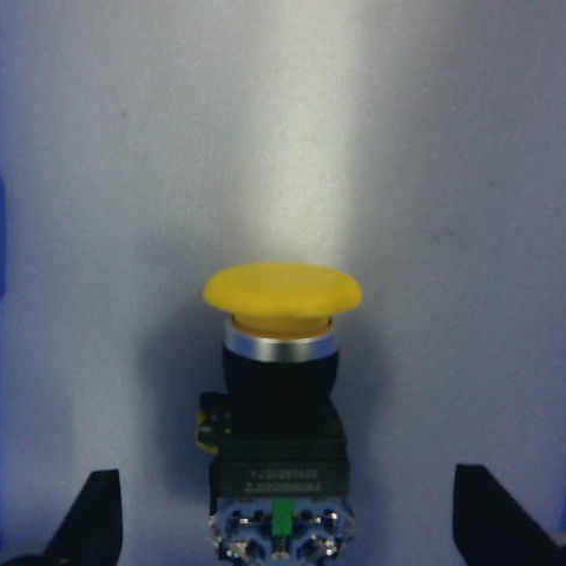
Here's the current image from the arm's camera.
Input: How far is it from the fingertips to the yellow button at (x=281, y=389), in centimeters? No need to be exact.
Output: The gap is 4 cm.
